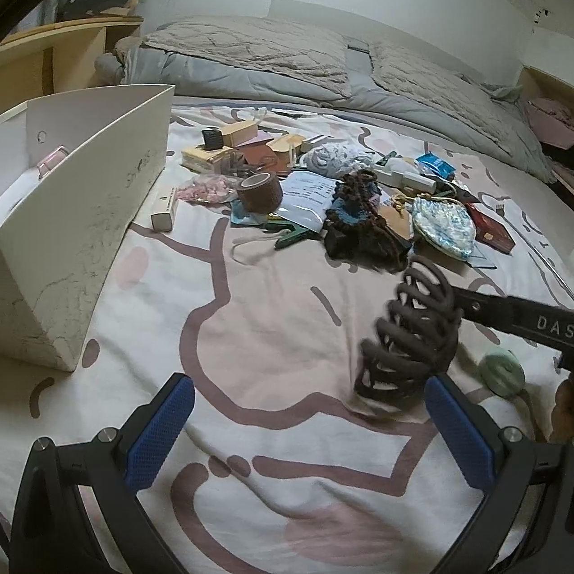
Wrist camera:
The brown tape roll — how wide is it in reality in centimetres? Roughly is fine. Around 4 centimeters.
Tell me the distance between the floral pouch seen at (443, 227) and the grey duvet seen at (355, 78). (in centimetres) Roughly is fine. Around 70 centimeters.
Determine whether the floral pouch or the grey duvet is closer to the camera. The floral pouch.
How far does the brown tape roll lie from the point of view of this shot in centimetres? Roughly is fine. Around 25 centimeters.
